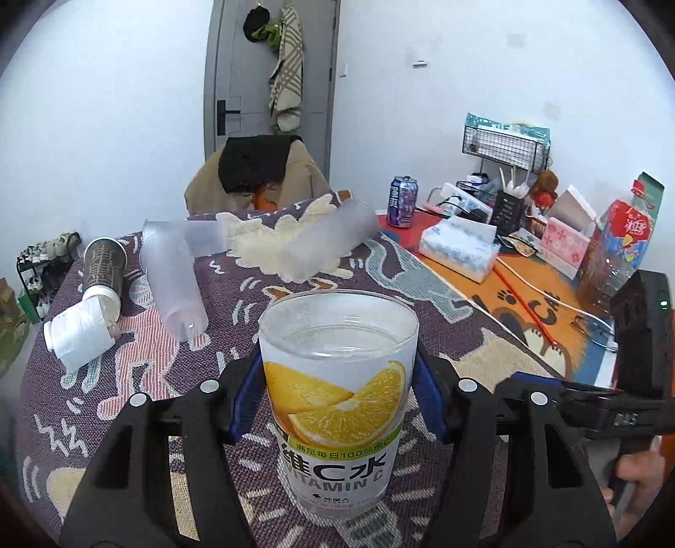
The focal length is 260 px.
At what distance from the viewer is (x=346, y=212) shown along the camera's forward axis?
0.443 metres

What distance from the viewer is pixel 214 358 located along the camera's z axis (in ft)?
0.817

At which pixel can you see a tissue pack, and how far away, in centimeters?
(457,249), 42.6 centimeters

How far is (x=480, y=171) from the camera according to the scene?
2.734 feet

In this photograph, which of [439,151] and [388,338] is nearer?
[388,338]

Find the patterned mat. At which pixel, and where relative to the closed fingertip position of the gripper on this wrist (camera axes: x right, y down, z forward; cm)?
(236, 320), offset (-12.5, 2.8, 17.3)

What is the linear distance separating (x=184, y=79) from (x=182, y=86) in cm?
4.7

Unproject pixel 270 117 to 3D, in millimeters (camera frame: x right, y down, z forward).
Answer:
(-449, -1019, 1473)

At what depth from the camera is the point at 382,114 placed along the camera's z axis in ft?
4.014

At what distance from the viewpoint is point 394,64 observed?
3.333 ft

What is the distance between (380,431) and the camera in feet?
0.273

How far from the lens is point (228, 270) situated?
396 mm

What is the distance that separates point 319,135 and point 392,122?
27.65 inches

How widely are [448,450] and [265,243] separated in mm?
431

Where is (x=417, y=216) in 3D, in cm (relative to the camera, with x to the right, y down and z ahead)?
(22.1, -14.9, 68.0)

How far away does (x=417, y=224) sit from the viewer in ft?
2.040

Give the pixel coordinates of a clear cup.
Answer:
(337, 379)

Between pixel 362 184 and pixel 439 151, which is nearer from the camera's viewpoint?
pixel 439 151

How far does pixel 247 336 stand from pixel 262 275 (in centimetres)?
12.9

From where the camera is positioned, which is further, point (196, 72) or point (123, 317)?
point (196, 72)

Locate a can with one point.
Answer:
(402,202)
